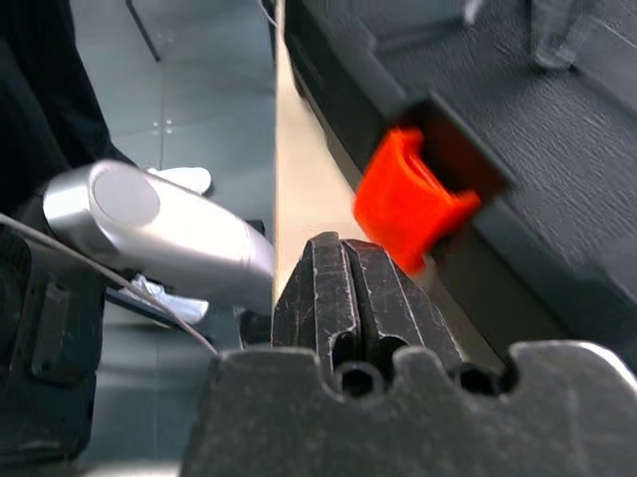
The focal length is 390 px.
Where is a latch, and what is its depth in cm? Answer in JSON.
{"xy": [405, 200], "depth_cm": 10.8}
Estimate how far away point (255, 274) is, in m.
0.404
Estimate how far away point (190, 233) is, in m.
0.358
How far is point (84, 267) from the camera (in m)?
0.283
